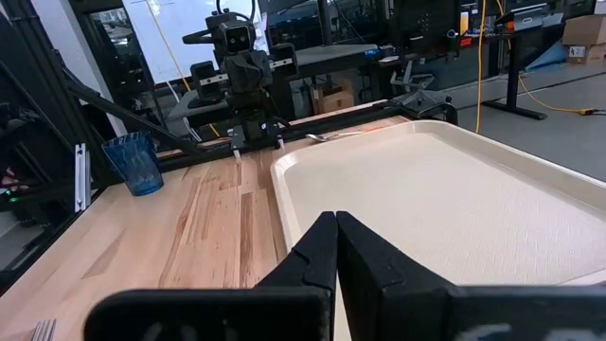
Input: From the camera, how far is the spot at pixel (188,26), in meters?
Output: Around 2.690 m.
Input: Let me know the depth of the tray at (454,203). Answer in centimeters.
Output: Around 39.9 cm.
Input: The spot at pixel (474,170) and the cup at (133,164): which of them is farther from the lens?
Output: The cup at (133,164).
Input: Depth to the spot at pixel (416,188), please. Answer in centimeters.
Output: Around 45.0 cm.
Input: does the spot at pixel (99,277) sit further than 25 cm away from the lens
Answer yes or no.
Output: Yes.
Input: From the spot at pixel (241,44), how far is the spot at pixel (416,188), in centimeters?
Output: Around 39.5 cm.
